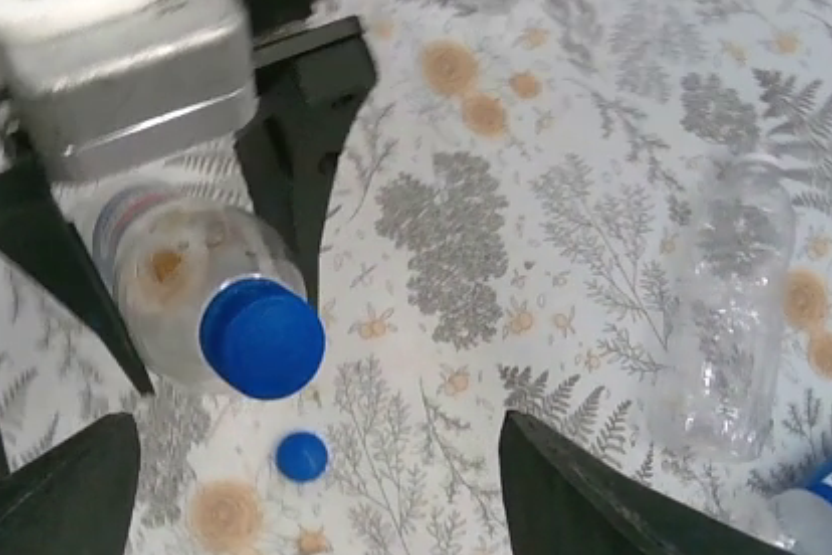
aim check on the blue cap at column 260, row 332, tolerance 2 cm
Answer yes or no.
no
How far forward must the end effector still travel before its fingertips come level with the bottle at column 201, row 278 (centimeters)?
It's 7.8 cm.
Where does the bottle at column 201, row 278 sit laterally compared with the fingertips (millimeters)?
35 mm left or so.
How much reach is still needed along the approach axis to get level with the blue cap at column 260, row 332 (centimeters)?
Looks like 4.9 cm.
